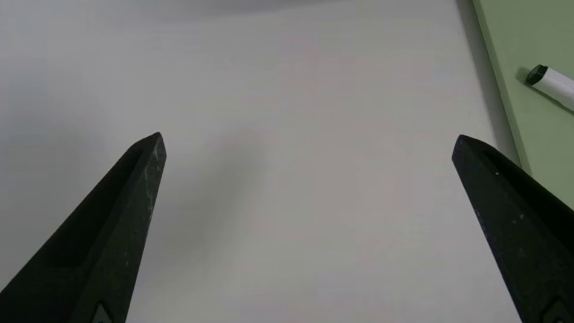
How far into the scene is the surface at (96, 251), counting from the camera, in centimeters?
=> 7.6 cm
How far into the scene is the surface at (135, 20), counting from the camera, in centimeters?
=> 27.6 cm
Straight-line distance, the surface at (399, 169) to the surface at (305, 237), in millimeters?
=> 78 mm
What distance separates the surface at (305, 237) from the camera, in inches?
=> 9.8 in
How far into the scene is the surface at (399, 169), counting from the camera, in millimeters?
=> 262 mm
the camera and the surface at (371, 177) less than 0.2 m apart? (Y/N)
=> N
